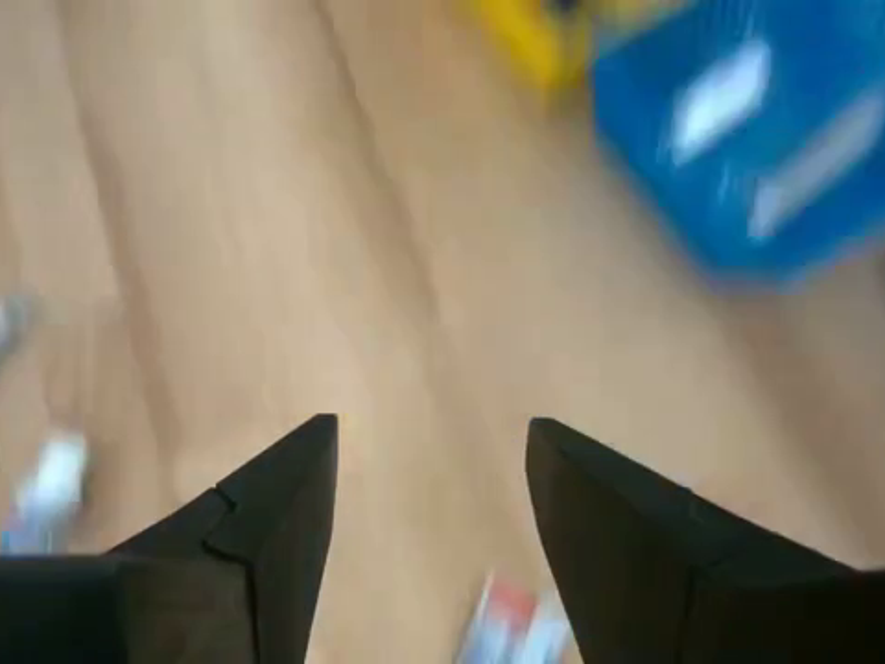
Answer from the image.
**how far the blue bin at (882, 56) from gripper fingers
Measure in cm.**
29.8 cm from the fingertips.

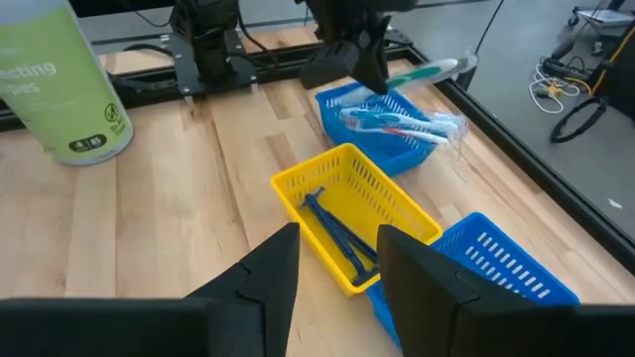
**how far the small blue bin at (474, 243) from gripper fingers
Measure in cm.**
28.2 cm from the fingertips.

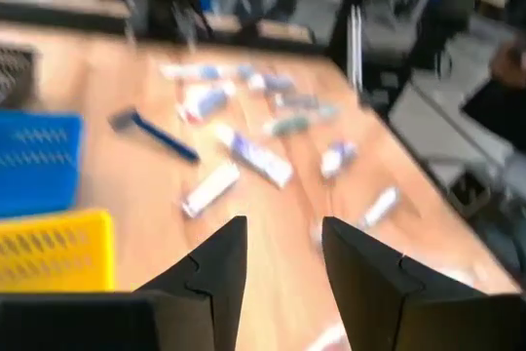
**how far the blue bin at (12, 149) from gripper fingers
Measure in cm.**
30.8 cm from the fingertips.

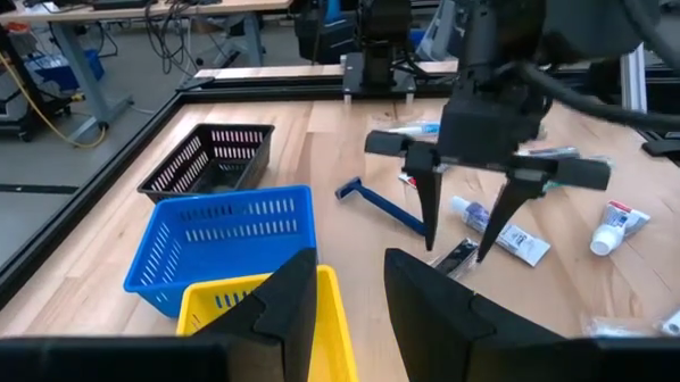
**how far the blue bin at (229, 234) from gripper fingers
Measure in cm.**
29.6 cm from the fingertips.

